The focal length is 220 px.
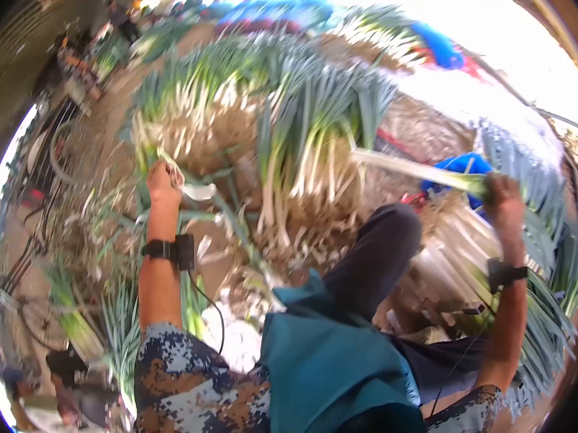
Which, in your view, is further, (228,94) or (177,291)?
(228,94)

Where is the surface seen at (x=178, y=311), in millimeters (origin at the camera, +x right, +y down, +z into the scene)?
(-200, 174, 343)

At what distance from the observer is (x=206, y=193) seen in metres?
0.52

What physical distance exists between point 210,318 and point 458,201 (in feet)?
3.38

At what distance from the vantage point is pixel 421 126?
1042 millimetres

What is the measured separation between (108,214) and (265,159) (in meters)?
1.15

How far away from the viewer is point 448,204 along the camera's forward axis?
0.54m

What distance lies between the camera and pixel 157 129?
1152mm

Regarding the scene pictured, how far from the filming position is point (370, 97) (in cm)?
97.8

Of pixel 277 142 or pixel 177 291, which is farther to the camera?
pixel 277 142

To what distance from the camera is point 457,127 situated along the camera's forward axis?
98.3 centimetres

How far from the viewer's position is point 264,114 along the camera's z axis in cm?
102.8

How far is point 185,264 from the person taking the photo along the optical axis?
1.207 ft

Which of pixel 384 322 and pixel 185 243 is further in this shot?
pixel 384 322

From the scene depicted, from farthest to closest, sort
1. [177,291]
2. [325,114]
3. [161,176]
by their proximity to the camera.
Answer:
1. [325,114]
2. [161,176]
3. [177,291]

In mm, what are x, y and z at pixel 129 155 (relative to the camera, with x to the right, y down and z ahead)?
(-1157, -455, 1275)

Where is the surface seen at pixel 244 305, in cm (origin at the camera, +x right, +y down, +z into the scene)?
(-17.9, 36.9, 85.2)

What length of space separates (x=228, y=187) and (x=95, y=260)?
1.10 metres

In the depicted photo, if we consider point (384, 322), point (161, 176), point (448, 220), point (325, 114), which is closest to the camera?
point (161, 176)

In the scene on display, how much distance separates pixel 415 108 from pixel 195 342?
146.8cm

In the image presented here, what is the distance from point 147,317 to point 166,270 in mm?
95

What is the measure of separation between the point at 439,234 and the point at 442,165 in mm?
538

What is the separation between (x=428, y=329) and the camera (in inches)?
25.60
